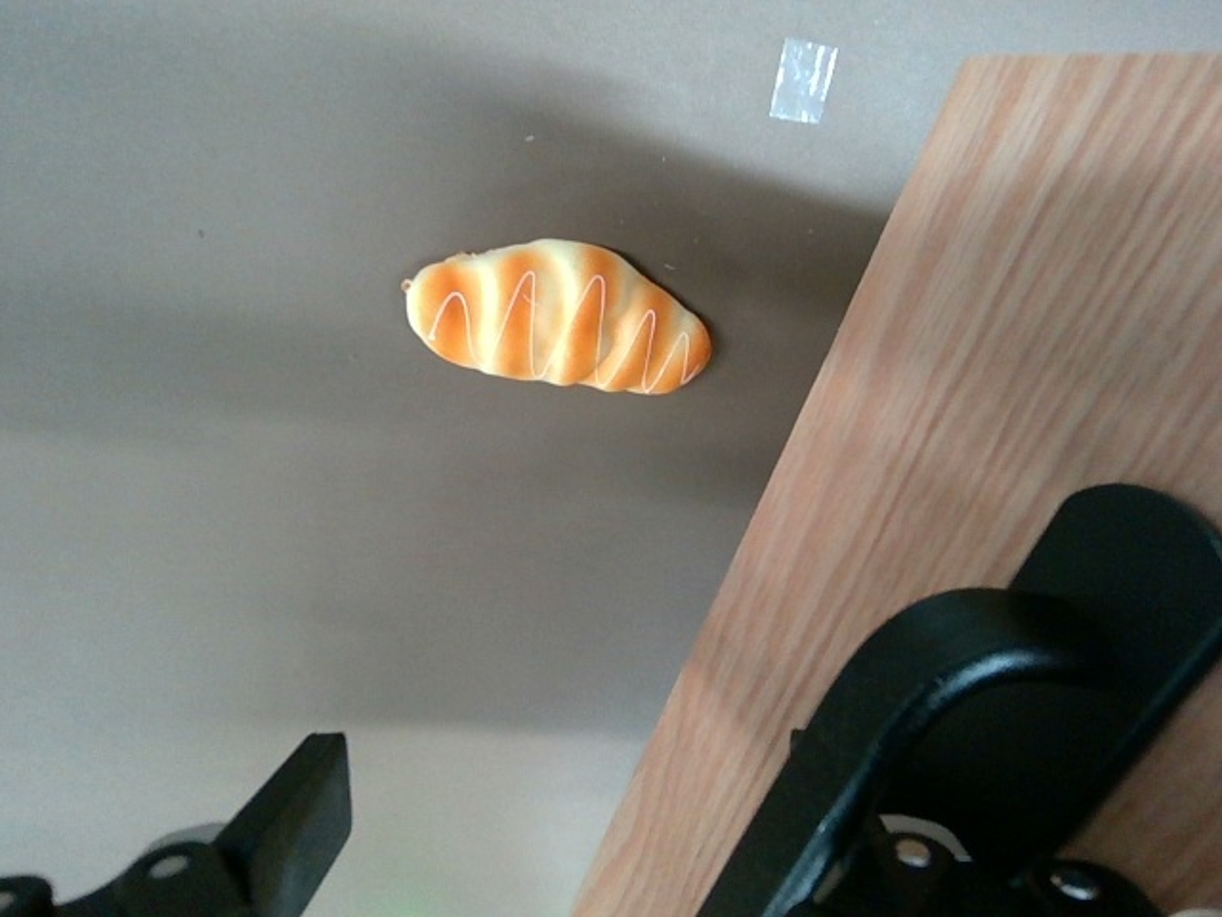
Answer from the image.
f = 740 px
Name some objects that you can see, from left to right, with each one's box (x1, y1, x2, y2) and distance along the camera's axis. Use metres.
toy bread: [403, 239, 712, 395], 0.300 m
wooden board: [577, 55, 1222, 917], 0.123 m
clear tape piece: [769, 38, 838, 124], 0.312 m

